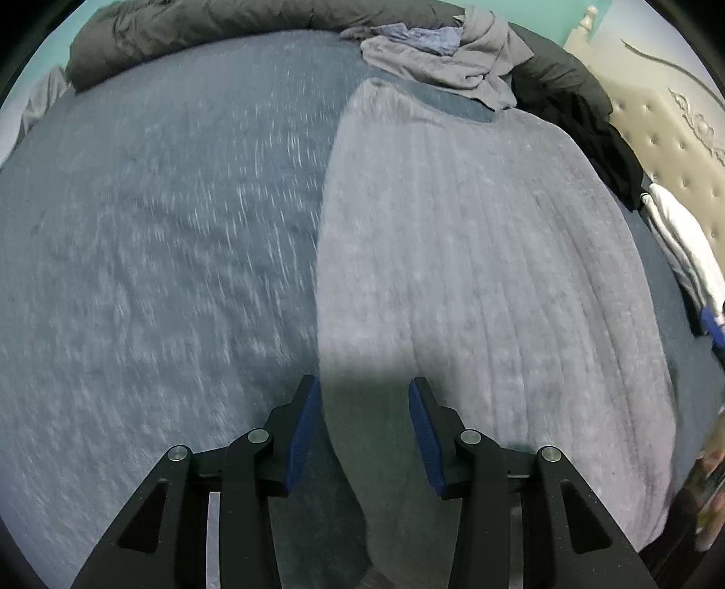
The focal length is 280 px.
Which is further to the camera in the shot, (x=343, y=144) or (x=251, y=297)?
(x=343, y=144)

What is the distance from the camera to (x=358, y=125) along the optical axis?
0.765 feet

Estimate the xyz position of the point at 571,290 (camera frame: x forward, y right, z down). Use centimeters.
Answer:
(20.5, 19.0, -1.7)

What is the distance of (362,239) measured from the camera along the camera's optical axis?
18.8 cm

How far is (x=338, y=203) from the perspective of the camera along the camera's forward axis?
0.650ft

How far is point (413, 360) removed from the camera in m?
0.163

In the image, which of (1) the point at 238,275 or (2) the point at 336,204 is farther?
(2) the point at 336,204

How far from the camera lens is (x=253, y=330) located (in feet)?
0.510

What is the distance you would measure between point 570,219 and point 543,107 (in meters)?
0.382

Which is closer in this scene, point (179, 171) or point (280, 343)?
point (280, 343)

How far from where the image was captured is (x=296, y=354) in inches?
6.17

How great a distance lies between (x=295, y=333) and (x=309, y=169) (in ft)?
0.461

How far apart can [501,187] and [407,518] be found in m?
0.295

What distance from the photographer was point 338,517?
0.122m

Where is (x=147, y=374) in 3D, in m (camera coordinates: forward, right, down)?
(0.128, -0.131, 0.039)

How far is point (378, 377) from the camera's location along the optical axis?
0.157 m

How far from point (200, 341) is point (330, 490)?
0.370 ft

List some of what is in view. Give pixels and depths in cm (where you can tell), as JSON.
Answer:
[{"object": "tufted headboard", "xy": [670, 150]}, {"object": "blue-grey bed", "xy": [158, 226], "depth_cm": 16.3}, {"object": "light grey ribbed garment", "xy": [476, 253], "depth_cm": 20.1}]
